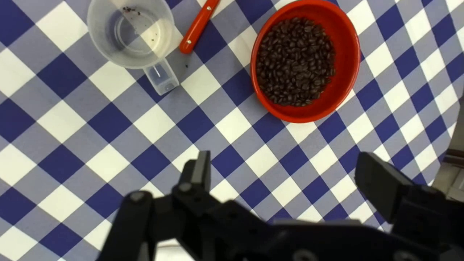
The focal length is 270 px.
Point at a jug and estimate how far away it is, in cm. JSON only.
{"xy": [130, 54], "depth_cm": 34.3}
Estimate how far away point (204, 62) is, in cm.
37.1
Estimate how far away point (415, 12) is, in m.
0.438
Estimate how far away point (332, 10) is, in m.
0.342
